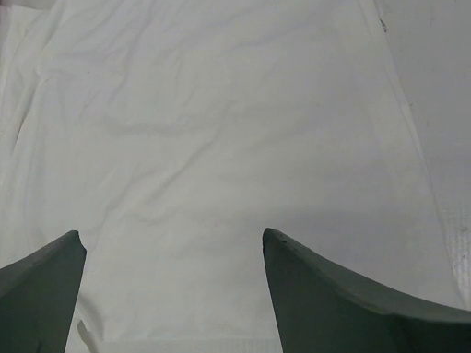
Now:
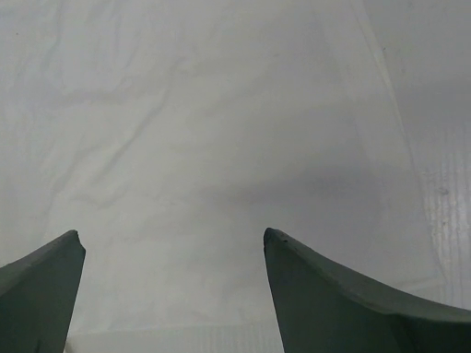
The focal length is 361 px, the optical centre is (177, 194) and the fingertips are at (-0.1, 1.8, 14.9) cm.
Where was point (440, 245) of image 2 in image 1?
[460, 276]
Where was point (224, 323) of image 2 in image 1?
[257, 337]
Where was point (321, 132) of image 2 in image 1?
[353, 171]
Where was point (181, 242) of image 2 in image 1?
[221, 261]
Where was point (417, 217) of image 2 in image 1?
[438, 249]
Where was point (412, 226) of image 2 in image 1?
[434, 257]
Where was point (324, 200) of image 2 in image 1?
[354, 230]
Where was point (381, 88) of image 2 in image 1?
[407, 137]
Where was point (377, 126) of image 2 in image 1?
[404, 169]
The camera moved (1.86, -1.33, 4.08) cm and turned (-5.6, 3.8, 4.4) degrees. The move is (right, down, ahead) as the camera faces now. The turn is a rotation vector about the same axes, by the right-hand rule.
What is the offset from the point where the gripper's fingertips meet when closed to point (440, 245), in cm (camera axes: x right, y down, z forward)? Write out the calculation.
Match in image 1: (460, 276)
Lens distortion: small
With the camera's turn undone = (460, 276) rotated by (5.6, -3.8, -4.4) degrees = (423, 217)
Parallax in y = 217 - 245 = -28 px
Pixels from centre = 217 - 194 = 23 px
Depth = (focal length × move down - pixels from centre × move ahead) / parallax = (361 × (-1.33) - 23 × 4.08) / (-28) = (-480.13 - 93.84) / (-28) = -573.97 / (-28) = 20.5 cm
Right of the camera ≈ 15.2 cm
Down from the camera ≈ 2.9 cm
Offset = (right, down, depth) - fingertips = (15.2, 2.9, 20.5) - (-0.1, 1.8, 14.9) = (15.3, 1.1, 5.6) cm
Between the fingers? no
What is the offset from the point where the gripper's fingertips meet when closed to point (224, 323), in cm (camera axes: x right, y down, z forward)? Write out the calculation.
Match in image 1: (257, 337)
Lens distortion: small
With the camera's turn undone = (257, 337) rotated by (5.6, -3.8, -4.4) degrees = (239, 291)
Parallax in y = 291 - 323 = -32 px
Pixels from centre = 291 - 194 = 97 px
Depth = (focal length × move down - pixels from centre × move ahead) / parallax = (361 × (-1.33) - 97 × 4.08) / (-32) = (-480.13 - 395.76) / (-32) = -875.89 / (-32) = 27.4 cm
Right of the camera = (x - centre x) × depth / focal length = (224 - 177) × 27.4 / 361 = 3.6 cm
Down from the camera = (y - centre y) × depth / focal length = (323 - 194) × 27.4 / 361 = 9.8 cm
Offset = (right, down, depth) - fingertips = (3.6, 9.8, 27.4) - (-0.1, 1.8, 14.9) = (3.7, 8.0, 12.5) cm
Between the fingers? no
